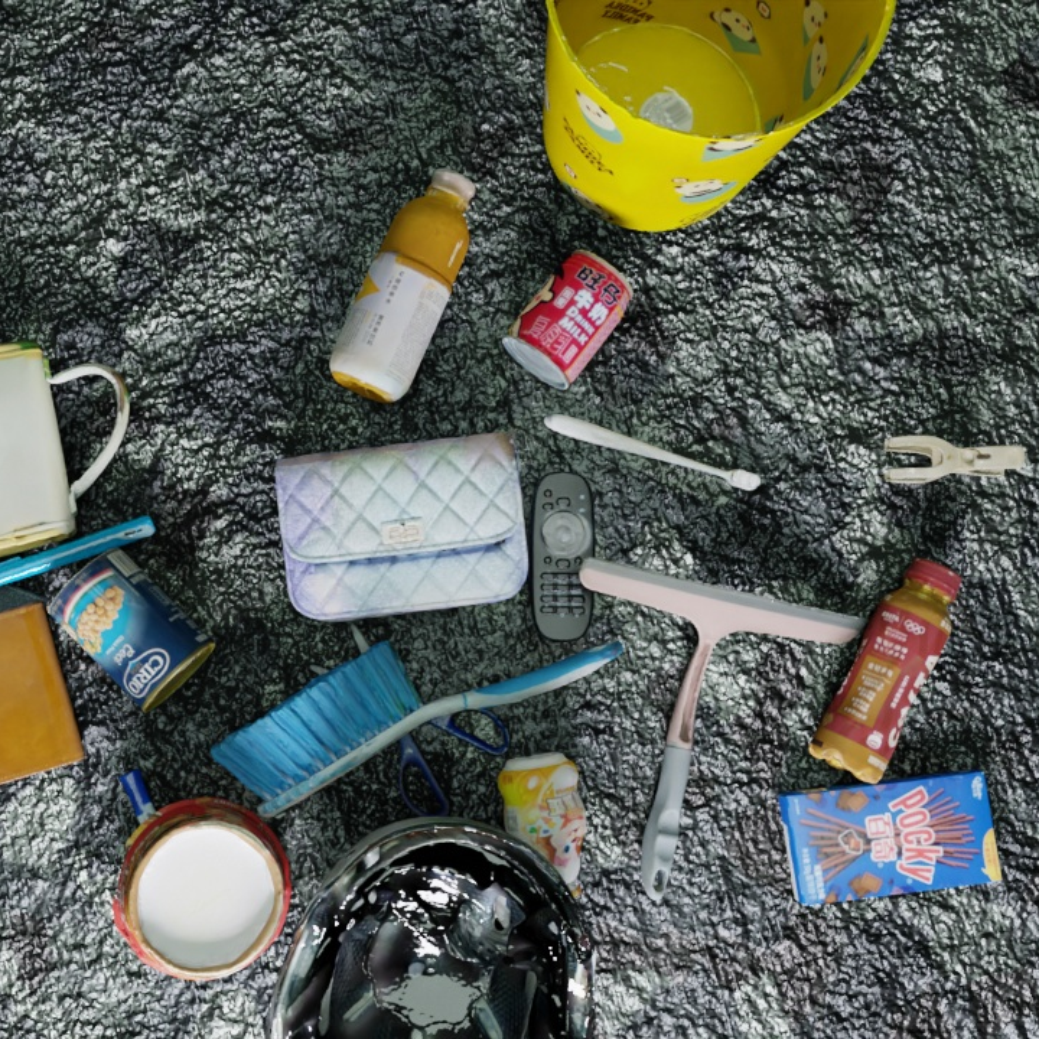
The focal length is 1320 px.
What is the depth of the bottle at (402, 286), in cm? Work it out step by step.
Edges: (454, 171), (357, 394)
Real span: about 19.5 cm
Span in pixels = sqrt((454 - 357)^2 + (394 - 171)^2) = 243 px
Distance = focal length * real span / span in pixels = 1320 * 19.5 / 243 = 105.9 cm
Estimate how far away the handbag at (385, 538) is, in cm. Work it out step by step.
Edges: (281, 545), (524, 516)
Real span: about 19.1 cm
Span in pixels = sqrt((524 - 281)^2 + (545 - 516)^2) = 245 px
Distance = focal length * real span / span in pixels = 1320 * 19.1 / 245 = 102.9 cm
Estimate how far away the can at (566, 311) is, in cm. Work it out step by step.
Edges: (610, 265), (528, 372)
Real span: about 10.8 cm
Span in pixels = sqrt((610 - 528)^2 + (372 - 265)^2) = 135 px
Distance = focal length * real span / span in pixels = 1320 * 10.8 / 135 = 105.6 cm
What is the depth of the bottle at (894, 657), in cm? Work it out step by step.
Edges: (941, 563), (842, 769)
Real span: about 17.7 cm
Span in pixels = sqrt((941 - 842)^2 + (769 - 563)^2) = 229 px
Distance = focal length * real span / span in pixels = 1320 * 17.7 / 229 = 102.0 cm
